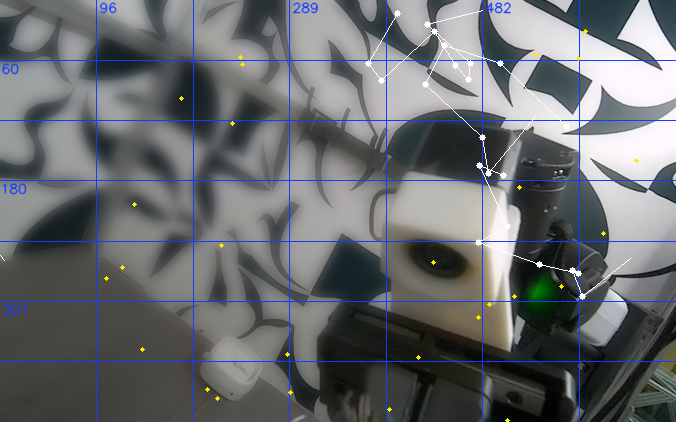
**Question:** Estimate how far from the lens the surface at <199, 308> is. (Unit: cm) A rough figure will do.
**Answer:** 87 cm

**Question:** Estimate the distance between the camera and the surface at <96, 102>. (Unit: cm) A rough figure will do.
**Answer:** 76 cm

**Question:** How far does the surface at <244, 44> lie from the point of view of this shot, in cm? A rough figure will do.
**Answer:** 82 cm

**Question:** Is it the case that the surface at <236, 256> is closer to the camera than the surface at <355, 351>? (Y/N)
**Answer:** N

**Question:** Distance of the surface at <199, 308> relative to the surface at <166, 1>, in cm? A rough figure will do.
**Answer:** 58 cm

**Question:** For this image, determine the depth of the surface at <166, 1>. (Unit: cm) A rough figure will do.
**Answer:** 78 cm

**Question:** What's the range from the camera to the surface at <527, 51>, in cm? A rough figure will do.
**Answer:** 69 cm

